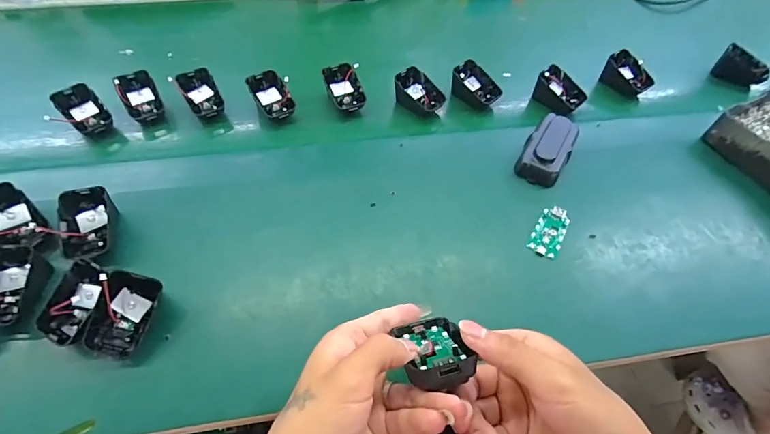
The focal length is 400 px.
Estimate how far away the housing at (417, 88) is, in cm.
53.9
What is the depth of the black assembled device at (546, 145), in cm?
48.1
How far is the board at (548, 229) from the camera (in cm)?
43.0
